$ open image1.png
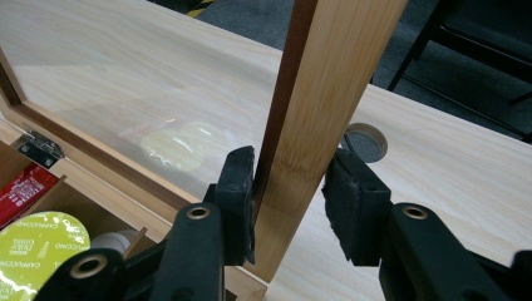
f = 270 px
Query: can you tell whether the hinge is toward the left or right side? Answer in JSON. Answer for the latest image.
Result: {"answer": "left"}
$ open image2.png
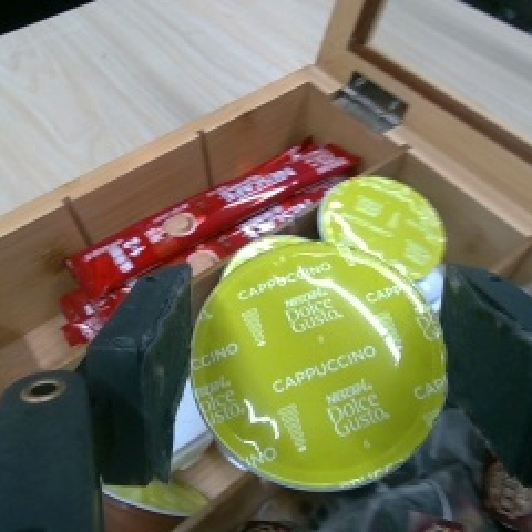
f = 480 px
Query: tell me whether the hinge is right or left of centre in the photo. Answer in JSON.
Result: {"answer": "right"}
